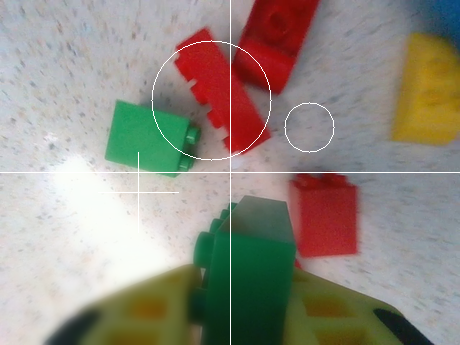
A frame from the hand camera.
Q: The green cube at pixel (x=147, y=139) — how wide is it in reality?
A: ~1.2 inches
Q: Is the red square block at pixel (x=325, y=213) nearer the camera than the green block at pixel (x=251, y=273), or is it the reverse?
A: the green block
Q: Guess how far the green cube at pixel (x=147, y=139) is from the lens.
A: ~5.7 inches
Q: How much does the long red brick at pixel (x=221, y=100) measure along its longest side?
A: ~2.5 inches
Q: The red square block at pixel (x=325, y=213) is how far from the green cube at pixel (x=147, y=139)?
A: ~4.0 inches
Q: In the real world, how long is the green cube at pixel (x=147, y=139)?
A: ~2.0 inches
